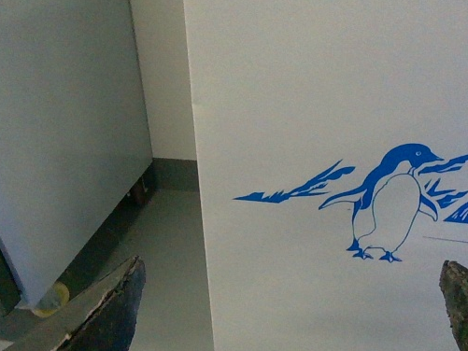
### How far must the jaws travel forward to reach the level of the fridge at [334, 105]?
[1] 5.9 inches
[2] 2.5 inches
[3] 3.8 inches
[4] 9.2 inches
[4]

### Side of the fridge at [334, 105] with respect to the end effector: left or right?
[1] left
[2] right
[2]

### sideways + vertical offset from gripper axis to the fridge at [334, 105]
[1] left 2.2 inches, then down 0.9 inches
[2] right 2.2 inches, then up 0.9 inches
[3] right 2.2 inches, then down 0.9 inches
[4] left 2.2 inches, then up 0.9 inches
[3]

